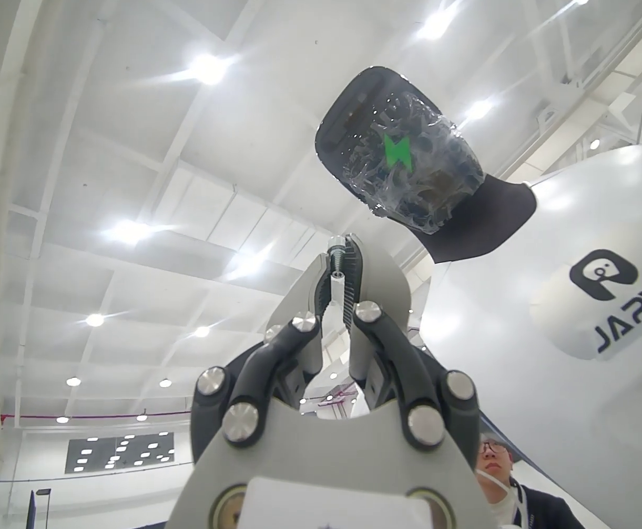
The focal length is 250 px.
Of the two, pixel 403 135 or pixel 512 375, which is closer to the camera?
pixel 512 375

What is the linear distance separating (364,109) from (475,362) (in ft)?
1.00

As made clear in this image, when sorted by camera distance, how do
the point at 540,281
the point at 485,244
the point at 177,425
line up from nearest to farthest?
the point at 540,281 < the point at 485,244 < the point at 177,425

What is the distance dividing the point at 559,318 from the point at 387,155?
9.08 inches

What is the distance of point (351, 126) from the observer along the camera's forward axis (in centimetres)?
31.1

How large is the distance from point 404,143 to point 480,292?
0.608 feet

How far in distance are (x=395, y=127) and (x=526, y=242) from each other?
0.613ft

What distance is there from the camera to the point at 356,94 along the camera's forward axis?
0.31 m

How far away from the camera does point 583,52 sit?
273.3 centimetres

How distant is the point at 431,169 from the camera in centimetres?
27.9

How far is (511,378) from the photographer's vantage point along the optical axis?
188 millimetres

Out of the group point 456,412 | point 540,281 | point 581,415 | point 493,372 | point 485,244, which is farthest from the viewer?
point 485,244

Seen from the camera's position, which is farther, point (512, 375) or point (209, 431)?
point (512, 375)

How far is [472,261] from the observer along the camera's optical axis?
25.4 centimetres

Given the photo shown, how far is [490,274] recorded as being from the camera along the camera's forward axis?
22.7 cm

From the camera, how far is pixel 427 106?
28.7 centimetres

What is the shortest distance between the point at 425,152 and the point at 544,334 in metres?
0.21

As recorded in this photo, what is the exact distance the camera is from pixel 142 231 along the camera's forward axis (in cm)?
334.9

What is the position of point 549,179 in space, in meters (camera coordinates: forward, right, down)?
(0.242, 0.239, -0.088)

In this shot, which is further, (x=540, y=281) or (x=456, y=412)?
(x=540, y=281)

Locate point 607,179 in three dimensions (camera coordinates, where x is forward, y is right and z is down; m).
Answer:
(0.183, 0.237, -0.069)

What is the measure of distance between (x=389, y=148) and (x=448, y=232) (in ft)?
0.41

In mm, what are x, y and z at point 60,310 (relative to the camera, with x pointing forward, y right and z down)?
(3618, -3870, 700)
